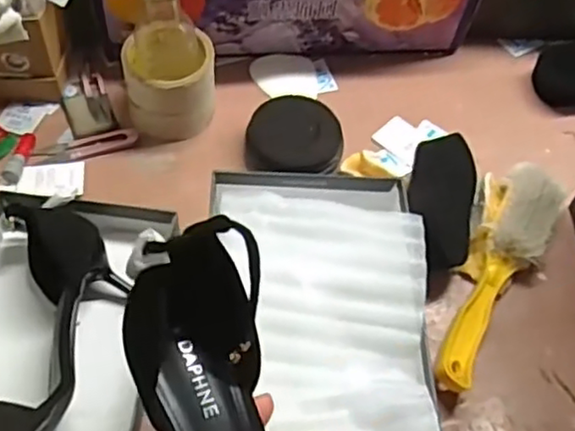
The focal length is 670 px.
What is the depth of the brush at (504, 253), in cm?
56.8
